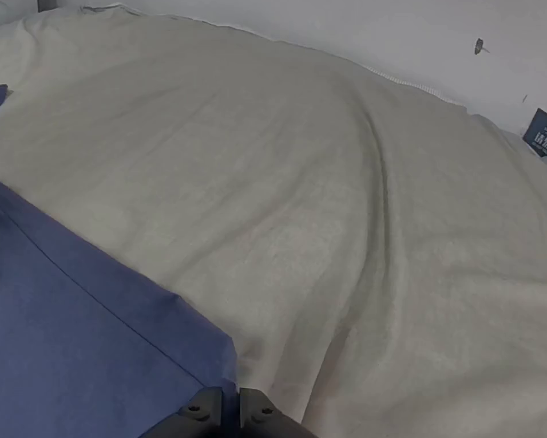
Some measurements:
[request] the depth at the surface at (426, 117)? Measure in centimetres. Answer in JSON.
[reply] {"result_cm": 53.7}
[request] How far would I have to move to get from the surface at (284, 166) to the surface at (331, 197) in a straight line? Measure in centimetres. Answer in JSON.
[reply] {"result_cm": 5.4}
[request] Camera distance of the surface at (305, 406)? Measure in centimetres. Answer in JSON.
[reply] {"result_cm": 15.2}
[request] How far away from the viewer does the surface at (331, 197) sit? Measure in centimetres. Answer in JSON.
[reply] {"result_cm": 28.5}
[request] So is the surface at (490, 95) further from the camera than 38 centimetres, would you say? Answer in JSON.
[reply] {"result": true}
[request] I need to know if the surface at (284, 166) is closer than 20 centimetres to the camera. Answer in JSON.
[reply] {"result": false}
